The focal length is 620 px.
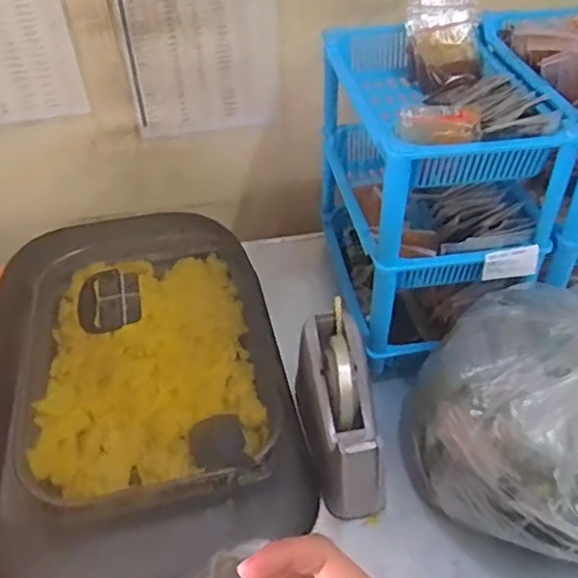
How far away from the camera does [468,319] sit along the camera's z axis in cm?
63.5

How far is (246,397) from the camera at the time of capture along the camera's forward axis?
699 mm

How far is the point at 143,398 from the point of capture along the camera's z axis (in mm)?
701

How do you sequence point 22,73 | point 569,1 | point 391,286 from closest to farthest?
point 391,286, point 22,73, point 569,1

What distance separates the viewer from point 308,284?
0.888 meters

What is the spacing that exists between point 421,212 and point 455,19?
0.779 feet

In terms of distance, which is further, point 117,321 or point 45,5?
point 45,5

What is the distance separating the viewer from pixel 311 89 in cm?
88.6

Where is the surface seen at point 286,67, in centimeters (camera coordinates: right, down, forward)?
(-0.2, -31.7, 87.0)

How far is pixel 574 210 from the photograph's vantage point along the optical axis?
0.628m

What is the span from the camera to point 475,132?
54.9 centimetres

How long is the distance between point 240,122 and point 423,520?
59.7cm

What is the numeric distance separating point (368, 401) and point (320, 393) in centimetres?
5.2

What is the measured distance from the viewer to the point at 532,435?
503 mm

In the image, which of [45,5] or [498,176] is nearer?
[498,176]

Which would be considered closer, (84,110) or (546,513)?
(546,513)

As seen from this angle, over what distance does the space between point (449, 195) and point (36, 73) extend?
21.98 inches

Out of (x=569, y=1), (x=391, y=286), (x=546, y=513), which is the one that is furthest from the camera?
(x=569, y=1)

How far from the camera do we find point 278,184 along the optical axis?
998mm

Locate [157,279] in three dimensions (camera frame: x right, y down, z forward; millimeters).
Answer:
(-171, -15, 827)

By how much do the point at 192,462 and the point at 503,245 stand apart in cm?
39.4

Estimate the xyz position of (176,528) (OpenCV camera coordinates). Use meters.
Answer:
(-0.111, 0.238, 0.648)

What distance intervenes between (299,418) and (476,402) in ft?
0.775
